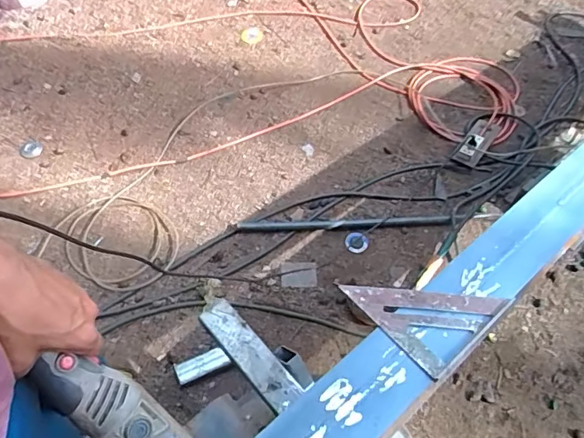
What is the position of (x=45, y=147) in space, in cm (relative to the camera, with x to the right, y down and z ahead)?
(-88.1, -25.4, 172.9)

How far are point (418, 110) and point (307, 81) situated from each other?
18.02 inches

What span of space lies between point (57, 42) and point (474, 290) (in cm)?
201.7

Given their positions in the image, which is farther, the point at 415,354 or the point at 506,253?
the point at 506,253

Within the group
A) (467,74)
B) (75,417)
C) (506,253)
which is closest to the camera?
(75,417)

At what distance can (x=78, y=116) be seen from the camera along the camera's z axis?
180.5 centimetres

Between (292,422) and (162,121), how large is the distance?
1452mm

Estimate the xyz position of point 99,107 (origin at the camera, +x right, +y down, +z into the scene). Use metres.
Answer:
(-0.726, -0.421, 1.827)

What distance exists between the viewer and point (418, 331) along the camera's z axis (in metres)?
0.66

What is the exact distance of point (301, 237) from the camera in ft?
5.10

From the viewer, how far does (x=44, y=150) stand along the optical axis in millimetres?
1720

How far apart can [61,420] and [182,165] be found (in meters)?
1.24

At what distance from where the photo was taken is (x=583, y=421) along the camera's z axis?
4.268ft

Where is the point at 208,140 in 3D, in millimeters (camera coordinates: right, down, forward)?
(-304, -287, 1763)

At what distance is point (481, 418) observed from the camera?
4.223 feet

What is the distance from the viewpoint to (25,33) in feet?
6.74

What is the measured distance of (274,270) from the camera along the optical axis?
1499 millimetres

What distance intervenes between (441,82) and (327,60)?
0.48 meters

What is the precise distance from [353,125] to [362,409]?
1.39m

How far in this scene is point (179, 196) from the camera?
5.358ft

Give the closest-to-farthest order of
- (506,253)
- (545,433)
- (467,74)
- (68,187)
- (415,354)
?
(415,354) → (506,253) → (545,433) → (68,187) → (467,74)

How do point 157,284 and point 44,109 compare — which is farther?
point 44,109

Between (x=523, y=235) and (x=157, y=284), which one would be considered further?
(x=157, y=284)
